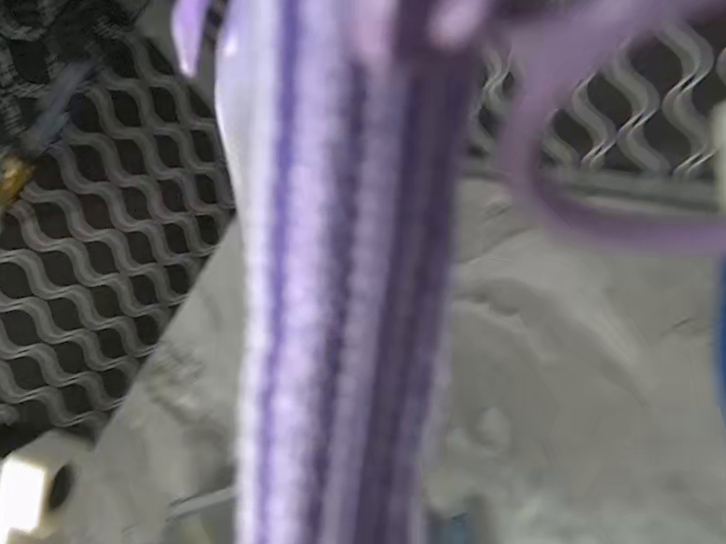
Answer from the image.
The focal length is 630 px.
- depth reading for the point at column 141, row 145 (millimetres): 829
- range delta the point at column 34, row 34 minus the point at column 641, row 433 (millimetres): 207
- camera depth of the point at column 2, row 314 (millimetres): 734
